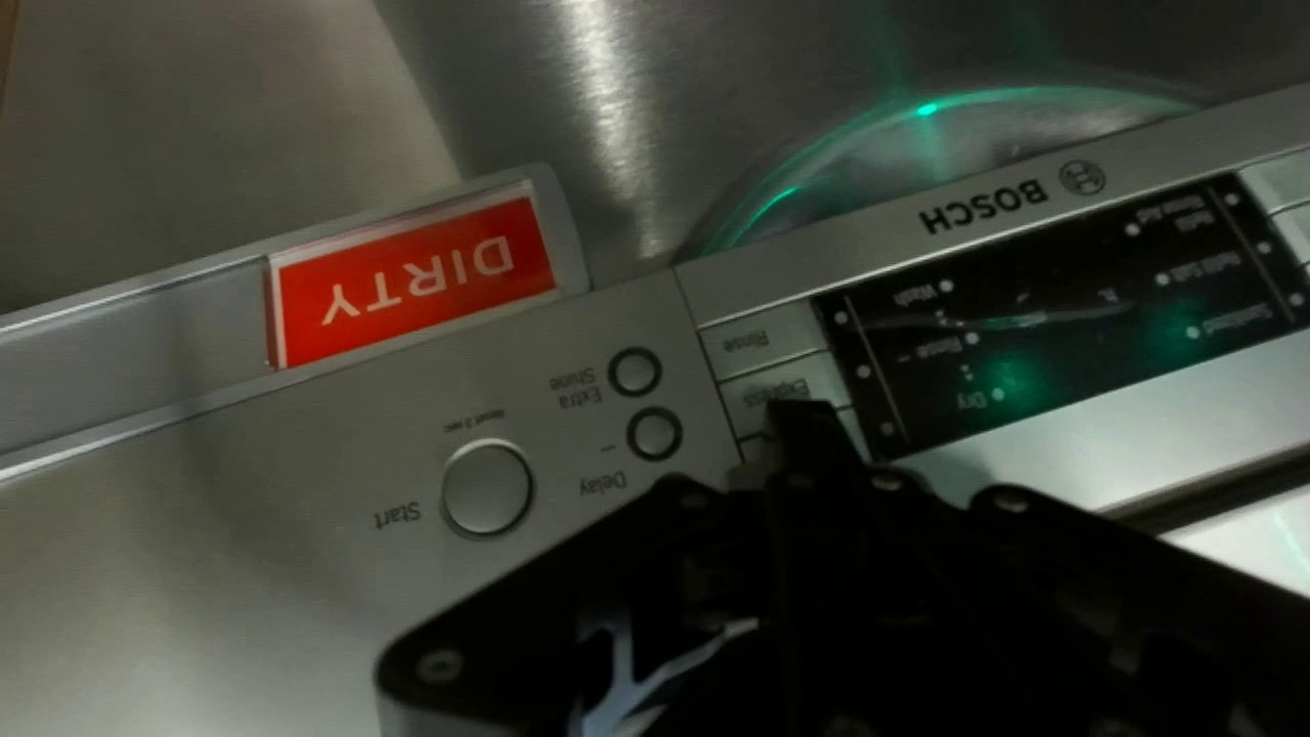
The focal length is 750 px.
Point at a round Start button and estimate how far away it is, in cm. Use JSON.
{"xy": [488, 488], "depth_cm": 17.6}
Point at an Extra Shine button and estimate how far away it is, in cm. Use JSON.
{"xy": [634, 372], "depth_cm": 18.4}
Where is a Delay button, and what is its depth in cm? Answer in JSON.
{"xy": [653, 436], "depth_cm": 17.8}
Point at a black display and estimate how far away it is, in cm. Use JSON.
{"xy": [1086, 316], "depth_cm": 18.6}
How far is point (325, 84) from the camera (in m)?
0.258
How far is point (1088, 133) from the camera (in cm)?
22.9
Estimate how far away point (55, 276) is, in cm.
22.8
